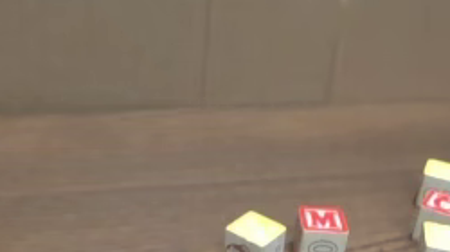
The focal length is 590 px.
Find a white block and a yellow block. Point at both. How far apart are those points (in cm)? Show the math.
White block: at (324, 225), depth ~ 39.0 cm
Yellow block: at (443, 236), depth ~ 38.5 cm
Gap across the image ~ 7.8 cm
Depth gap = 39.0 - 38.5 = 0.5 cm
Total distance = sqrt(gap across the image**2 + depth gap**2) = sqrt(7.8**2 + 0.5**2) = 7.8 cm
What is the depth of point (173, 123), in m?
0.60
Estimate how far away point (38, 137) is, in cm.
55.7
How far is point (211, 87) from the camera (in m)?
0.64
